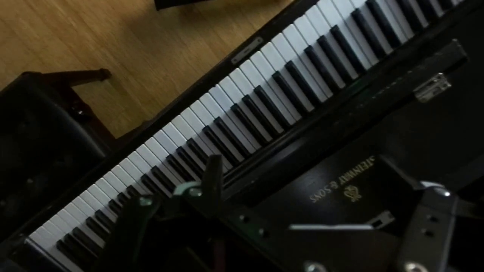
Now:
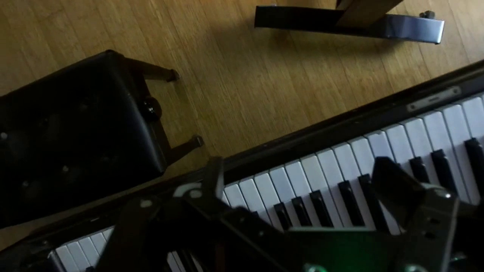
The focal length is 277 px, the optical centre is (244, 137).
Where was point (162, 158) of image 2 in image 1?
[106, 148]
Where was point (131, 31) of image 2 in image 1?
[52, 43]
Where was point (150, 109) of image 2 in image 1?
[80, 112]
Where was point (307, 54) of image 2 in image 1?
[216, 20]
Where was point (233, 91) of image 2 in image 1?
[163, 73]
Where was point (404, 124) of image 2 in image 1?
[229, 74]
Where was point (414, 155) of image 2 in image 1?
[244, 94]
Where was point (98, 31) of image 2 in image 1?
[22, 52]
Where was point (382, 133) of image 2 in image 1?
[217, 85]
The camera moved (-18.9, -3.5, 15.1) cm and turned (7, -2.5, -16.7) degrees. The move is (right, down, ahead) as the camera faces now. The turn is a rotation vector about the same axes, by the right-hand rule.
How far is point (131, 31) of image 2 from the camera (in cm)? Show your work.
Same point in image 1: (52, 43)
Lens distortion: small
Corrected for the turn = (52, 43) rotated by (-7, 2.5, 16.7) degrees = (105, 35)
Shift in x = 105 - 131 = -26 px
Pixels from centre = 105 - 244 = -139 px
Depth = (focal length * move right - pixels from centre * move ahead) / shift = (277 * (-18.9) - (-139) * 15.1) / (-26) = (-5235.3 - (-2098.9)) / (-26) = -3136.4 / (-26) = 120.6 cm
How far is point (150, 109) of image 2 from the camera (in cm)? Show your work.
Same point in image 1: (80, 112)
Lens distortion: small
Corrected for the turn = (80, 112) rotated by (-7, 2.5, 16.7) degrees = (106, 103)
Shift in x = 106 - 150 = -44 px
Pixels from centre = 106 - 244 = -138 px
Depth = (focal length * move right - pixels from centre * move ahead) / shift = (277 * (-18.9) - (-138) * 15.1) / (-44) = (-5235.3 - (-2083.8)) / (-44) = -3151.5 / (-44) = 71.6 cm
